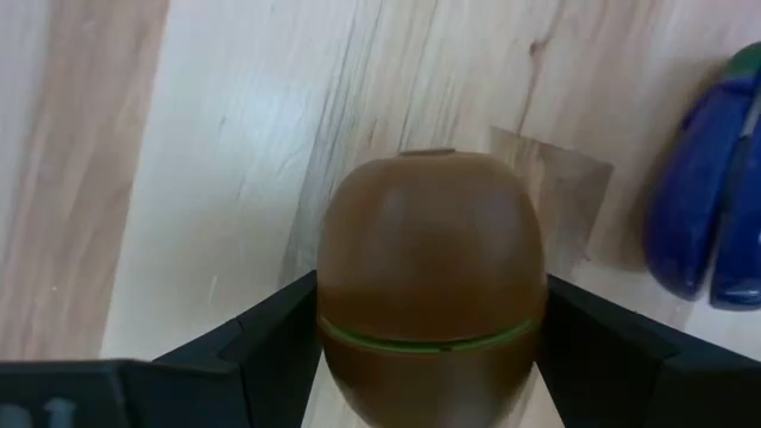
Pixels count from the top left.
<question>If the dark purple fruit seen at (708, 203) were pushed straight away from the brown fruit seen at (429, 279), which way would it move from the camera's view, left or right?</question>
<answer>right</answer>
<question>Which word, right or left, makes 'the dark purple fruit seen at (708, 203) is not to the ___ of the gripper' false from the camera's view?</question>
<answer>right</answer>
